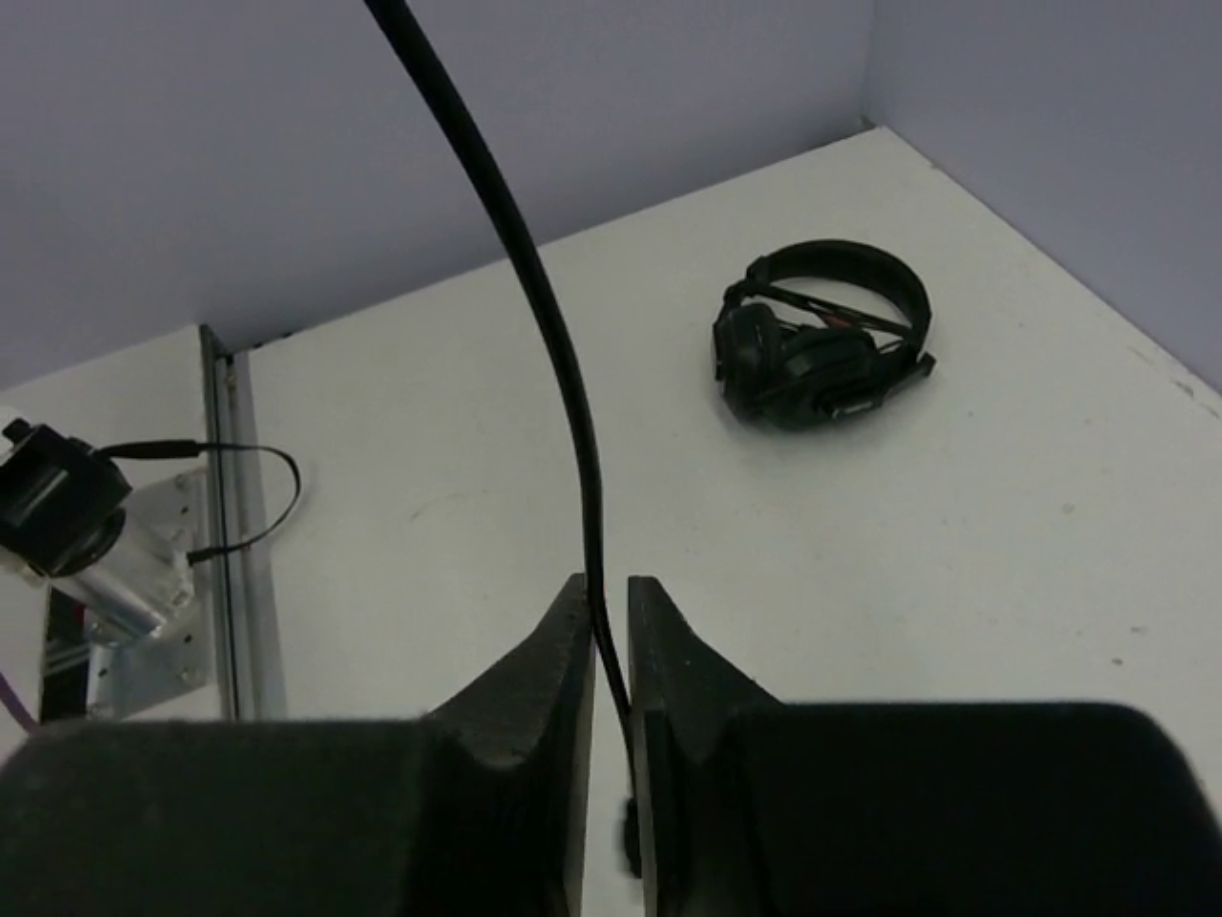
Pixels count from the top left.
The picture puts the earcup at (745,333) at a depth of 21.7 inches.
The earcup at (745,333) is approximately 1.9 inches in width.
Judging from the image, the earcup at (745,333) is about 3.3 inches long.
